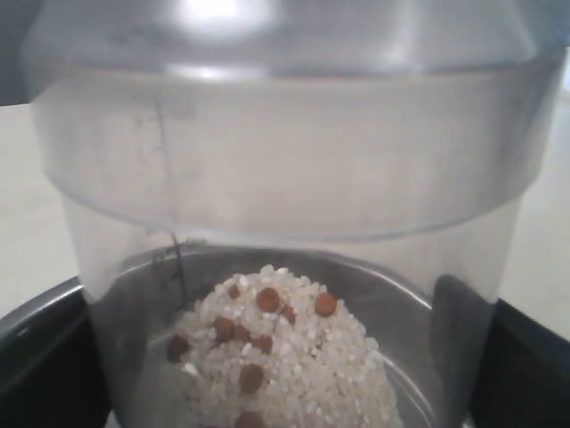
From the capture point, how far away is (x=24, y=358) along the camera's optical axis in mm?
77

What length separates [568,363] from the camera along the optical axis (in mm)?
76

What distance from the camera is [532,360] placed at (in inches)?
3.08

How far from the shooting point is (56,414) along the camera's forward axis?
7.3 cm

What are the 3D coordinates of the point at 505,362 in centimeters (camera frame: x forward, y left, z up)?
(8.2, -4.1, -3.1)

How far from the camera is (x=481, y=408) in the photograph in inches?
3.54

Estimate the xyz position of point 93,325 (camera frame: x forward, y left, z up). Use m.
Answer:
(0.092, 0.039, -0.027)

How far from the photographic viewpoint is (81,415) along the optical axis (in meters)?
0.082

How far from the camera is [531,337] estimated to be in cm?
8.5

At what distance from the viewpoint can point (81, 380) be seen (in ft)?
0.269

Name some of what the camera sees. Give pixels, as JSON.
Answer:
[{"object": "shaker bottle", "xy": [285, 178]}]

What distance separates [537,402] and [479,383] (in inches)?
0.82
